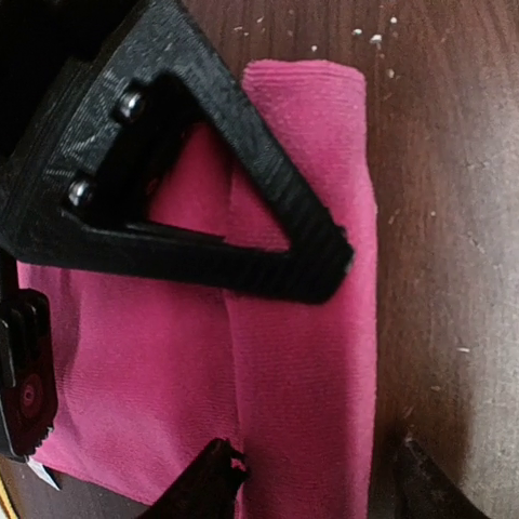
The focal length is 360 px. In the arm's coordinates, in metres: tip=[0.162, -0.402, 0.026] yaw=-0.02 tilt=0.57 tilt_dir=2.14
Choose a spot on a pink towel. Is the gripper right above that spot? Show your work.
Pink towel: pixel (171, 367)
Going straight down, the gripper lands at: (312, 459)
Error right in the picture: about -0.049 m
Error up in the picture: about 0.021 m
Picture right, in the arm's axes = (cos(yaw), sin(yaw)) = (cos(-0.02), sin(-0.02)) = (1.000, -0.020)
Picture up, in the arm's axes = (-sin(yaw), cos(yaw)) = (0.020, 1.000)
Move = error right * picture right + error up * picture up = -0.049 * (1.000, -0.020) + 0.021 * (0.020, 1.000) = (-0.049, 0.022) m
New position = tip + move = (0.162, -0.402) + (-0.049, 0.022) = (0.113, -0.380) m
Distance to move = sqrt((-0.049)^2 + 0.022^2) = 0.054 m
Lined up (within 0.02 m)? 0.054 >= 0.02, so no
